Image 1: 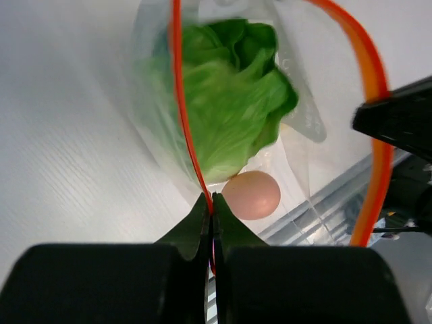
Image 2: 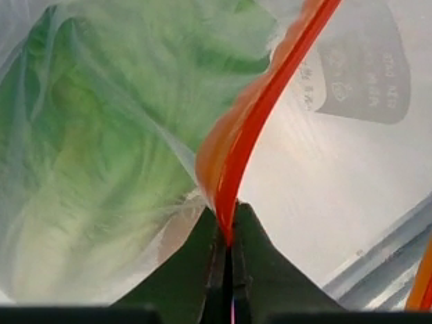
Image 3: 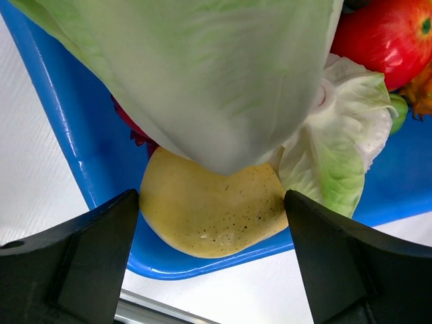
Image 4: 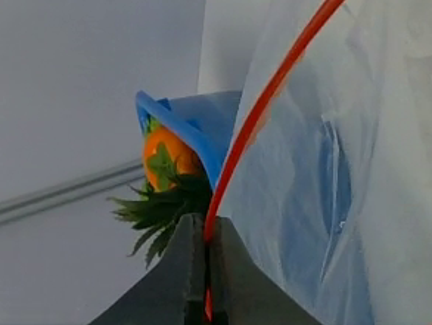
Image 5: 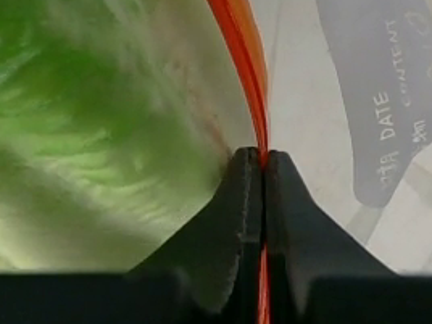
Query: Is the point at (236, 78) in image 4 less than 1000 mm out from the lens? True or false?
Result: true
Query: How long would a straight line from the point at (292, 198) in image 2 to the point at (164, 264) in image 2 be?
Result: Around 328 mm, point to point.
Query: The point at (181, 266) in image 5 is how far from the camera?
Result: 85 mm from the camera.
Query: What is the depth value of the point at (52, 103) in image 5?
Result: Looks like 106 mm.
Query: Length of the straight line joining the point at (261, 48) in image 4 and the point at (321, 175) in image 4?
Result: Looks like 162 mm.
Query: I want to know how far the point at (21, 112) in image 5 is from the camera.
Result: Approximately 106 mm.
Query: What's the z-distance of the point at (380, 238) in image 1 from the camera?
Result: Somewhere near 492 mm.
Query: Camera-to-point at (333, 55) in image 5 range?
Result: That's 376 mm.
